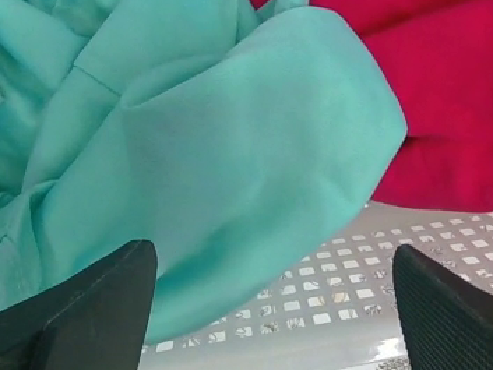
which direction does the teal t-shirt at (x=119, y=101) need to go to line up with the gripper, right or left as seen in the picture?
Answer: right
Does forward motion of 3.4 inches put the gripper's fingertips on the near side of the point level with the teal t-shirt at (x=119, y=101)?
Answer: nope
